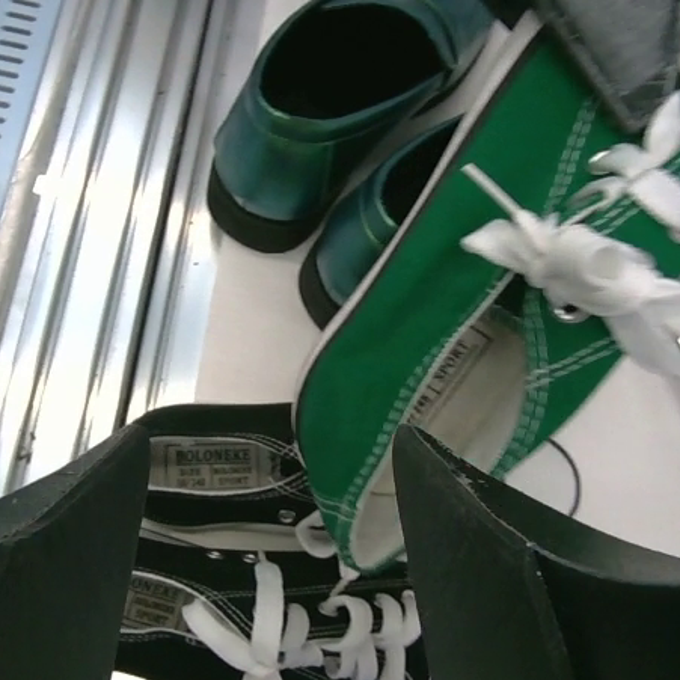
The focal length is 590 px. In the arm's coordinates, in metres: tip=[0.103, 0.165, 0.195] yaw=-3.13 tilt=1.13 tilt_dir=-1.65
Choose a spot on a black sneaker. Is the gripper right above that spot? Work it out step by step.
Black sneaker: pixel (228, 478)
Going straight down, the gripper lands at: (221, 478)
Error right in the picture ≈ 0.003 m
Error up in the picture ≈ 0.000 m
Picture right, in the arm's axes = (cos(yaw), sin(yaw)) = (cos(-3.13), sin(-3.13)) = (-1.000, -0.012)
Picture up, in the arm's axes = (-sin(yaw), cos(yaw)) = (0.012, -1.000)
Move = error right × picture right + error up × picture up = 0.003 × (-1.000, -0.012) + 0.000 × (0.012, -1.000) = (-0.003, 0.000) m
Target = tip + move = (0.103, 0.165) + (-0.003, 0.000) = (0.100, 0.165) m
Length of the move = √((-0.003)² + 0.000²) = 0.003 m
Lined up (within 0.02 m)? 0.003 < 0.02, so yes
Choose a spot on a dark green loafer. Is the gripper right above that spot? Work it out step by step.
Dark green loafer: pixel (349, 68)
Going straight down, the gripper lands at: (221, 478)
Error right in the picture ≈ 0.069 m
Error up in the picture ≈ 0.235 m
Picture right, in the arm's axes = (cos(yaw), sin(yaw)) = (cos(-3.13), sin(-3.13)) = (-1.000, -0.012)
Picture up, in the arm's axes = (-sin(yaw), cos(yaw)) = (0.012, -1.000)
Move = error right × picture right + error up × picture up = 0.069 × (-1.000, -0.012) + 0.235 × (0.012, -1.000) = (-0.066, -0.236) m
Target = tip + move = (0.103, 0.165) + (-0.066, -0.236) = (0.037, -0.071) m
Length of the move = √((-0.066)² + (-0.236)²) = 0.245 m
Lined up (within 0.02 m)? 0.245 ≥ 0.02, so no
